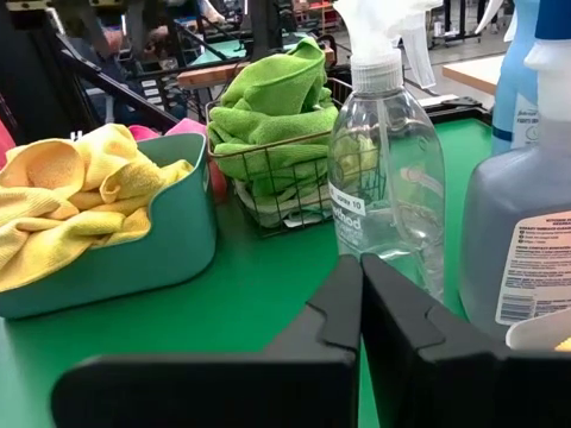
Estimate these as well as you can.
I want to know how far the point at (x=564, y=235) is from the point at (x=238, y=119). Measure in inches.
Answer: Estimated: 12.9 inches.
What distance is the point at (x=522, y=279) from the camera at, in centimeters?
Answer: Its depth is about 24.8 centimeters.
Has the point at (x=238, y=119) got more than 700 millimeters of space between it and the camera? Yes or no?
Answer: no
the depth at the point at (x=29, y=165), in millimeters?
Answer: Roughly 384 millimeters.
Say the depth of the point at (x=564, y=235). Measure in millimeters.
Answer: I'd say 225 millimeters.
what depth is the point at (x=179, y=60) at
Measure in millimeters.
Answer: Estimated at 2323 millimeters.
